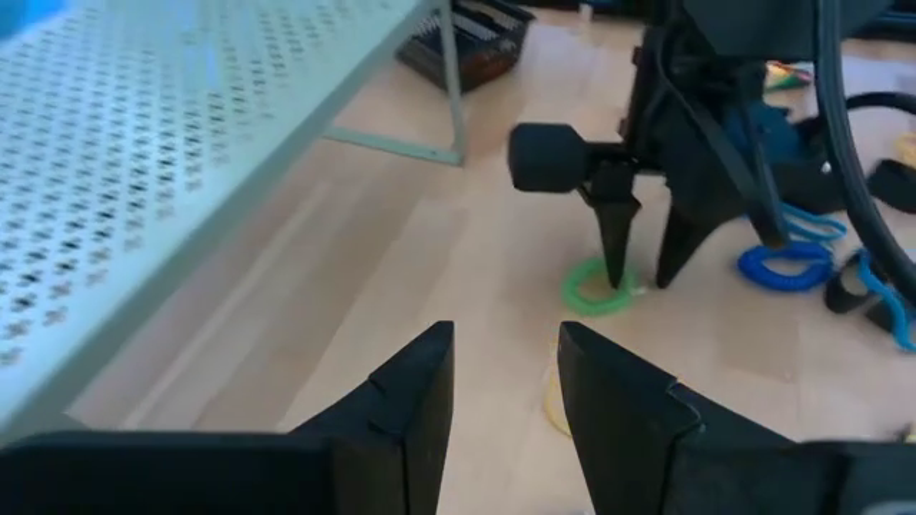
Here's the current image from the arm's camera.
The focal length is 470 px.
<question>how far are the fingertips from the black basket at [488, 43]? Give it in cm. A rough figure will do.</question>
<answer>42</answer>
